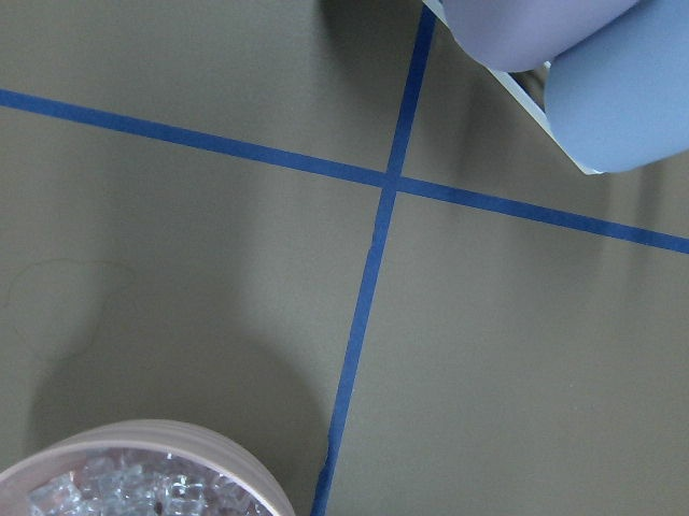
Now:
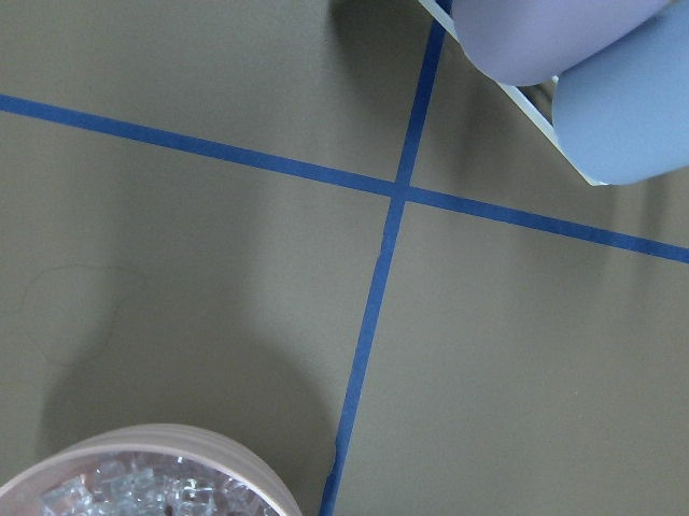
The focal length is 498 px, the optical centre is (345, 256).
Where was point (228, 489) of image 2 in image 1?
[219, 486]
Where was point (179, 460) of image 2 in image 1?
[168, 457]
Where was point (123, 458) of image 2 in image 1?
[111, 455]
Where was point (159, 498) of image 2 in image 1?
[149, 494]
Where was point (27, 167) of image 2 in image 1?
[11, 159]
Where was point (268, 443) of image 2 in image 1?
[260, 438]
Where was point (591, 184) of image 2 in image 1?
[585, 173]
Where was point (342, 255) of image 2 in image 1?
[333, 247]
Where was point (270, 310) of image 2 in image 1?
[261, 303]
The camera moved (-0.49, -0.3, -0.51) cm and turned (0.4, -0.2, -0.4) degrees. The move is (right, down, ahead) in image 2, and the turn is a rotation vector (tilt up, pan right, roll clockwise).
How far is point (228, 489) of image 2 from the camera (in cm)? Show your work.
Same point in image 1: (219, 486)
Lens distortion: small
With the camera's turn undone = (219, 486) rotated by (-0.4, 0.2, 0.4) degrees = (219, 489)
Disparity in x = 219 - 228 = -9 px, too small to triangulate
Estimated depth ~ 31.3 cm
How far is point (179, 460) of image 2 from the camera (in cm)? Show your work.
Same point in image 1: (168, 457)
Lens distortion: small
With the camera's turn undone = (168, 457) rotated by (-0.4, 0.2, 0.4) degrees = (168, 460)
Disparity in x = 168 - 179 = -11 px
Pixels from centre = 168 - 345 = -177 px
Depth = (focal length * move right - pixels from centre * move ahead) / disparity = (498 * (-0.49) - (-177) * (-0.51)) / (-11) = (-244.02 - 90.27) / (-11) = -334.29 / (-11) = 30.4 cm
